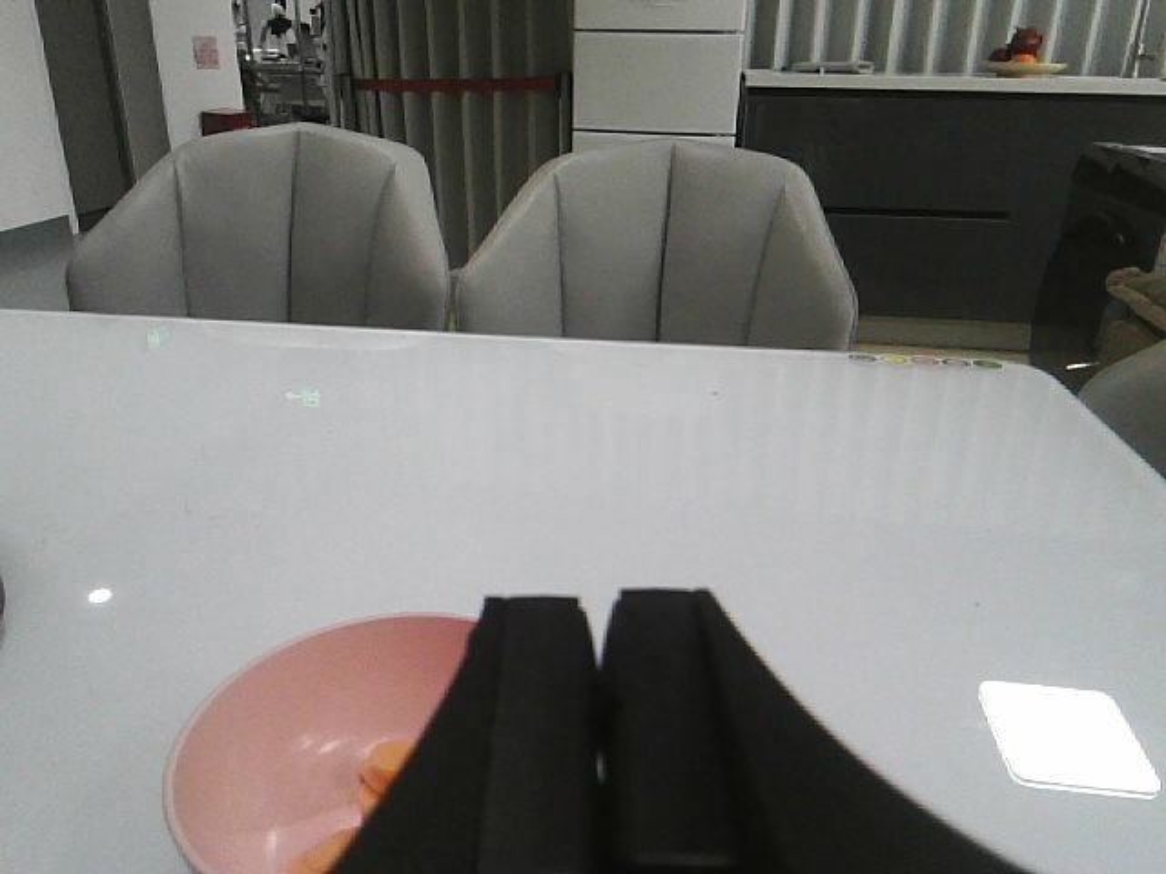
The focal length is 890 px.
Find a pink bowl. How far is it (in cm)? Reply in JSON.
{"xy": [268, 754], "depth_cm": 36.6}
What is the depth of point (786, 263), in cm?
108.2
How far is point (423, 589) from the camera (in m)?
0.501
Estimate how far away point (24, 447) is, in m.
0.674
